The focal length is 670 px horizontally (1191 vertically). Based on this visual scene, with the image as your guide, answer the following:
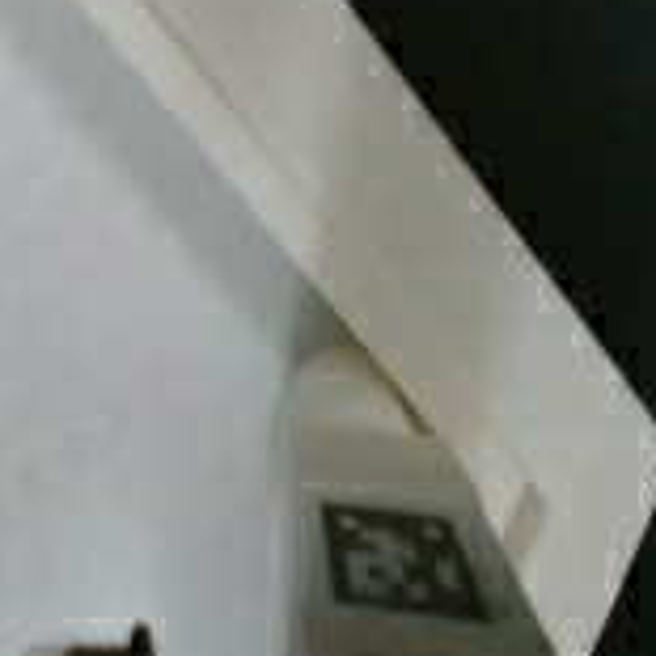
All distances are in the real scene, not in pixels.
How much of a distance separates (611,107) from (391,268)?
0.210 feet

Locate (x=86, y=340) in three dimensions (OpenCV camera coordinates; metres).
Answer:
(-0.052, 0.002, 0.145)

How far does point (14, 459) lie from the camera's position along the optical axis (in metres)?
0.15

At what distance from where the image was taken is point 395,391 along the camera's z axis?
5.25 inches

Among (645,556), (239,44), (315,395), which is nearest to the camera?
(239,44)

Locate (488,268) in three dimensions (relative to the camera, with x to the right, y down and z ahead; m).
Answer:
(0.030, -0.006, 0.126)

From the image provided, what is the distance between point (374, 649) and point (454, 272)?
0.07 meters

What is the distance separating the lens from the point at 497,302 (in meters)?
0.13

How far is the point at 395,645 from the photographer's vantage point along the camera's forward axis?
2.56 inches

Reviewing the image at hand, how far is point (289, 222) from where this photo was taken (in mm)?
121

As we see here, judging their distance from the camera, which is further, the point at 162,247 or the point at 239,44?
the point at 162,247

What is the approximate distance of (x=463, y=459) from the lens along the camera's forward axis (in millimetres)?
130

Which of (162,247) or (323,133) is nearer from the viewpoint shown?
(323,133)

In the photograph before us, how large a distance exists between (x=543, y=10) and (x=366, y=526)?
0.09 m

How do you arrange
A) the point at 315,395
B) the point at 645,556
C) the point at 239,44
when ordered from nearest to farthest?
the point at 239,44 → the point at 315,395 → the point at 645,556

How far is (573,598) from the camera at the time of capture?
0.450ft

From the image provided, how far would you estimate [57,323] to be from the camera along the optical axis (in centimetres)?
14.4

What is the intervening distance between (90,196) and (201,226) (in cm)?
2.3

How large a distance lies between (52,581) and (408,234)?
0.09 meters

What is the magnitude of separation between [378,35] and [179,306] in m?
0.05

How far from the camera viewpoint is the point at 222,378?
0.15 meters

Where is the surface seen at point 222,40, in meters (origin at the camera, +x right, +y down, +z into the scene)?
(-0.018, -0.028, 0.116)
